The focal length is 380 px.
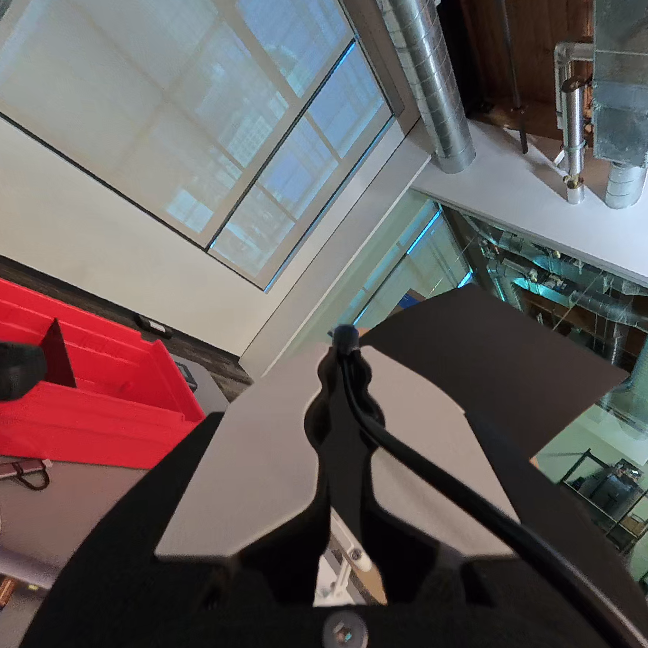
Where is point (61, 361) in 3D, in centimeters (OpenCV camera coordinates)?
(-31.6, 5.1, 49.1)

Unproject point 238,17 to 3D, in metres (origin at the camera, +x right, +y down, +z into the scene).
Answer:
(-0.519, -1.929, 2.771)

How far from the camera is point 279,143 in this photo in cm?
329.9

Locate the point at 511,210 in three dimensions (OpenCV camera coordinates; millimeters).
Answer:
(1506, -875, 3061)

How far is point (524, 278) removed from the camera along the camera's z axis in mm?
4402

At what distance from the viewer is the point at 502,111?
11.398 ft

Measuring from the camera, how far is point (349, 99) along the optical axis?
3472 millimetres

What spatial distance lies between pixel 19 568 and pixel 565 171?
11.769ft

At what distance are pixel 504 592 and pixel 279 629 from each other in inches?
1.35

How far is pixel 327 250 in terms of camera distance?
388.7 cm

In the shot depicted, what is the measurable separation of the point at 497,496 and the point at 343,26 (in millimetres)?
3827

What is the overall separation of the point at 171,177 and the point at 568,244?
112.98 inches

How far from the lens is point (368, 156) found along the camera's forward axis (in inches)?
146.89

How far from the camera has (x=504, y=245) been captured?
13.048ft

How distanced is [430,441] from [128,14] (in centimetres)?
313.6

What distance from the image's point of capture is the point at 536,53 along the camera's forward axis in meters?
2.989

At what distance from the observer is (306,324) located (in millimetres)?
4007
